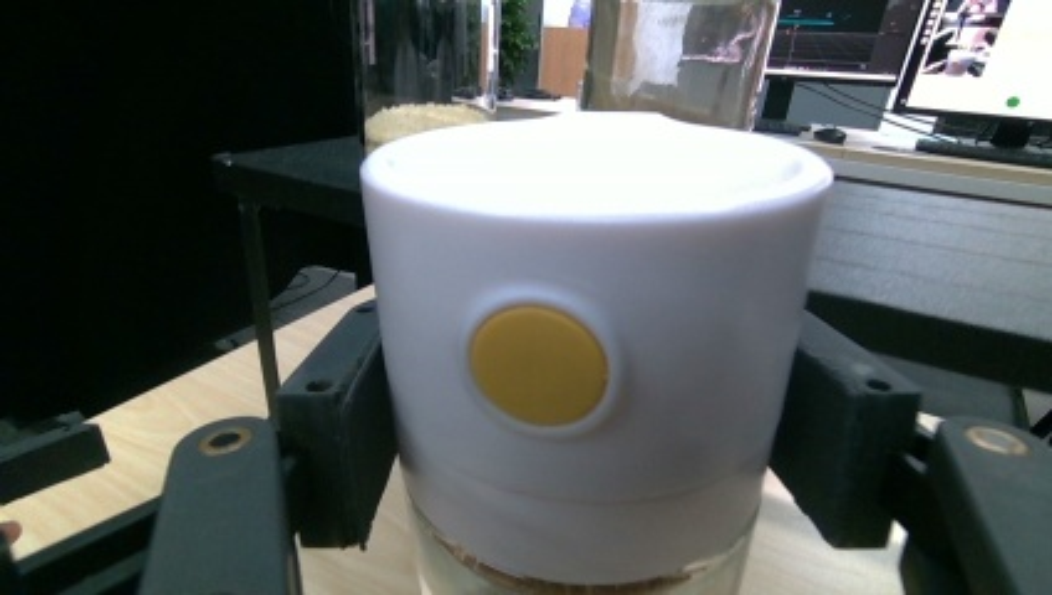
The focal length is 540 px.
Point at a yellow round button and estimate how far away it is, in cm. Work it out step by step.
Pixel: (539, 358)
Edges: (472, 365), (606, 365)
Apparent span = 606 - 472 = 134 px
Physical span: about 1.5 cm
Distance from the camera = focal length * physical span / apparent span = 540 * 1.5 / 134 = 6.0 cm
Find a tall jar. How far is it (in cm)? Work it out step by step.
Pixel: (427, 40)
Edges: (361, 76), (494, 76)
Apparent span = 494 - 361 = 133 px
Physical span: about 5.3 cm
Distance from the camera = focal length * physical span / apparent span = 540 * 5.3 / 133 = 21.5 cm
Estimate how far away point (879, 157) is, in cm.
128.4
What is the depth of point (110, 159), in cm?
109.4
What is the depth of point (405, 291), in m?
0.063
